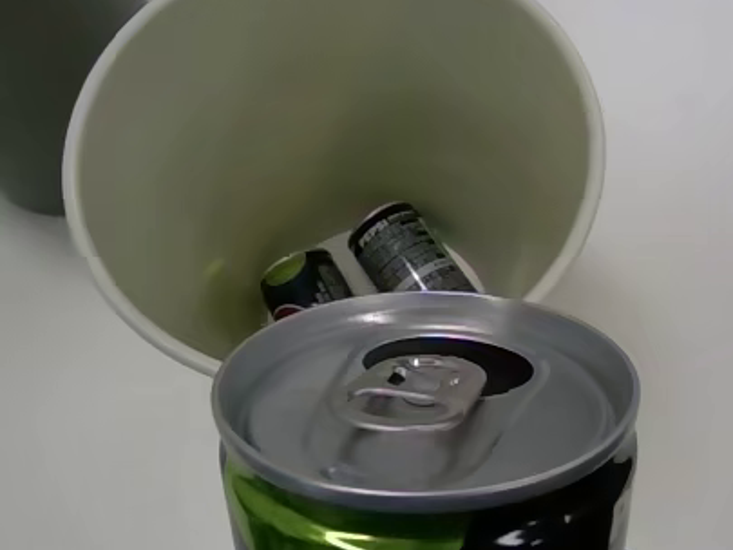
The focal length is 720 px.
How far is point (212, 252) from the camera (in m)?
0.39
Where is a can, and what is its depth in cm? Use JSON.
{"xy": [397, 245], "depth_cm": 44.0}
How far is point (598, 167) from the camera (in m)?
0.26
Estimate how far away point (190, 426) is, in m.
0.46
